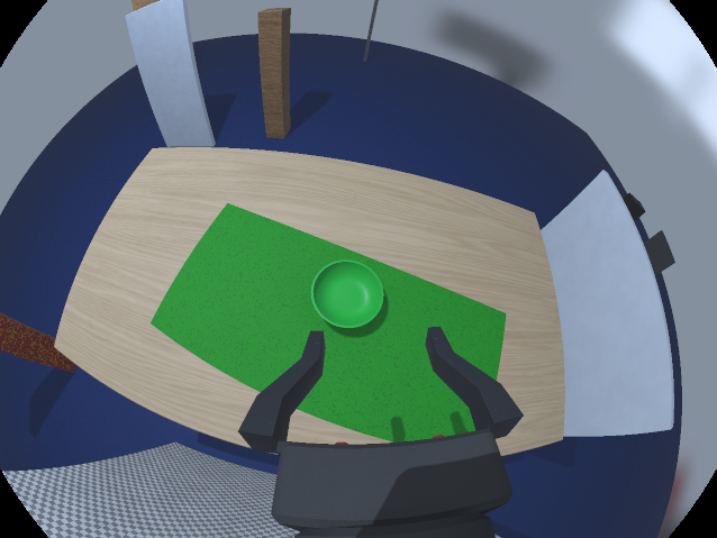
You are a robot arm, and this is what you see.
> Which of the point at [555, 477] and the bowl located at [346, 293] is at the front, depth-wise?
The bowl located at [346, 293].
> Hey, which is nearer the camera, the point at [141, 271] or the point at [269, 43]?
The point at [141, 271].
> the camera and the point at [303, 102] more than 400 cm apart? Yes or no?
No.
> Depth of the point at [348, 211] from the viewer? A rough figure will do.
42 cm.
> what's the real distance the bowl located at [346, 293] to the point at [141, 271]
A rough figure will do.
35 cm.
> Depth difference? the point at [464, 121] vs. the point at [380, 285]. A rough figure will do.
157 cm.
> Please estimate how far the point at [269, 43] lies from the point at [555, 477]. A rough figure will do.
268 cm.
